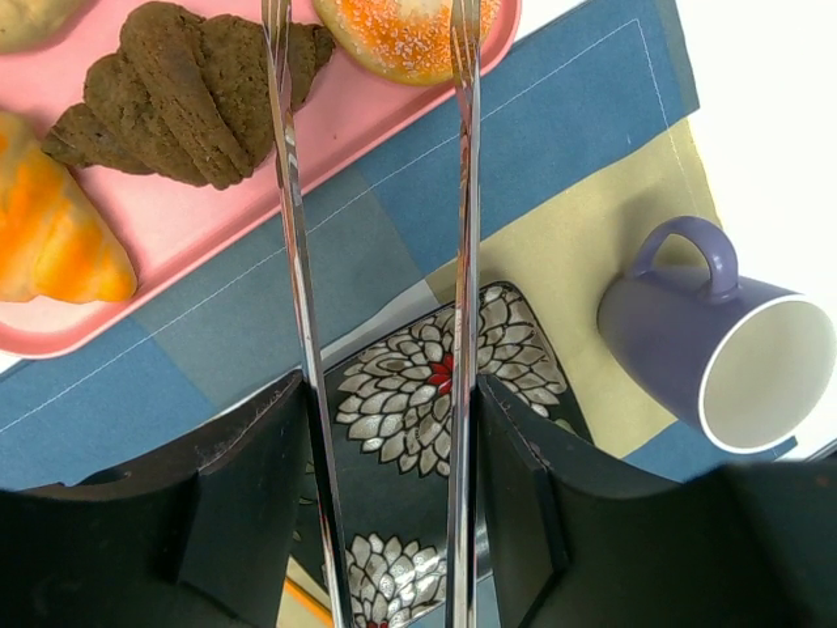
1. Does the pink plastic tray @ 209,228 fall inside a 300 mm radius around the gripper's fingertips?
yes
2. In the camera image, is the dark brown croissant @ 183,85 up or down from the pink plastic tray @ 209,228?
up
3. is the dark brown croissant @ 183,85 left of my fingertips?
yes
